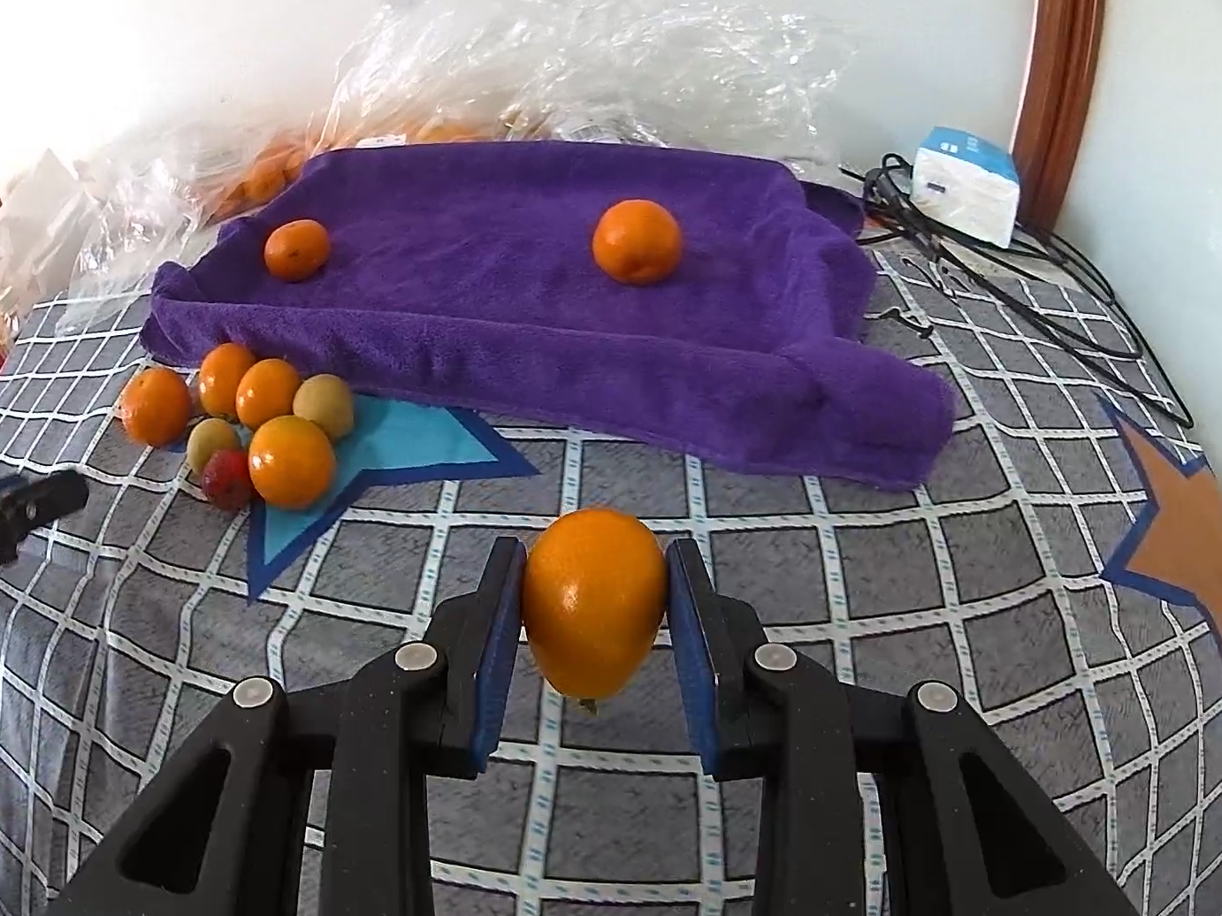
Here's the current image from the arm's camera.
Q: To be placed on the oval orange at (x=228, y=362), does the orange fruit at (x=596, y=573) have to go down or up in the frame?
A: up
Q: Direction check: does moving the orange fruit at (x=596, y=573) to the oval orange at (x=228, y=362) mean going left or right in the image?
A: left
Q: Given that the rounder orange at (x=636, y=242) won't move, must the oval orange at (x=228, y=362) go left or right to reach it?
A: right
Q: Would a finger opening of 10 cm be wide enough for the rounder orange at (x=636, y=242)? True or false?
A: true
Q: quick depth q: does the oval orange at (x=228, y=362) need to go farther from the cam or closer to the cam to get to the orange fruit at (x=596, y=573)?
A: closer
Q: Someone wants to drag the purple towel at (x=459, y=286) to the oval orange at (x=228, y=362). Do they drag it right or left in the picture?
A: left
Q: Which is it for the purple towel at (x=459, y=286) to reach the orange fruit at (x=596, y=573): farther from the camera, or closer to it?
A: closer
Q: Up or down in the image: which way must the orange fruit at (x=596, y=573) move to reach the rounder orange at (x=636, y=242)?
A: up
